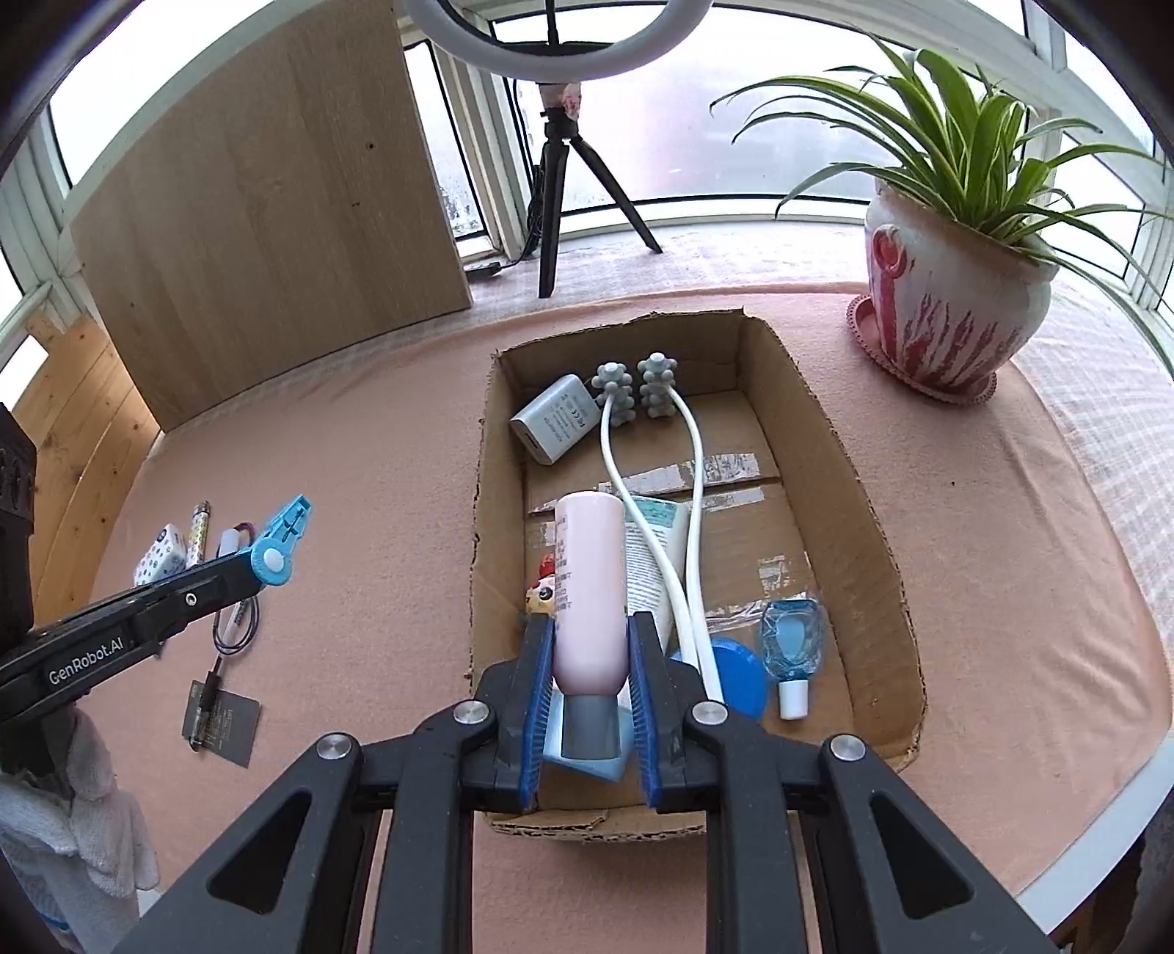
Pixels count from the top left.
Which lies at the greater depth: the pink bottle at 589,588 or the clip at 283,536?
the clip
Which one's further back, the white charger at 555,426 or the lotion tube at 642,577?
the white charger
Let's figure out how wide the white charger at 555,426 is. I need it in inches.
2.0 inches
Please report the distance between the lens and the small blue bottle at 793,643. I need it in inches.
7.3 inches
